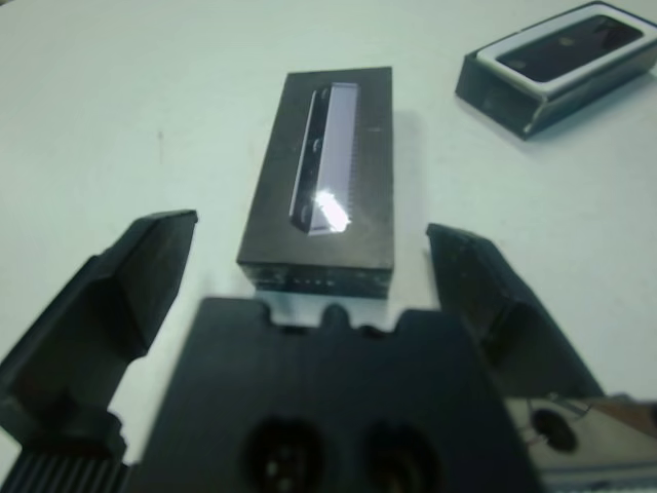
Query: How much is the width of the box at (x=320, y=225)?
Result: 5.0 centimetres.
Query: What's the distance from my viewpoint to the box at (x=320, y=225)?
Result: 10.2 centimetres.
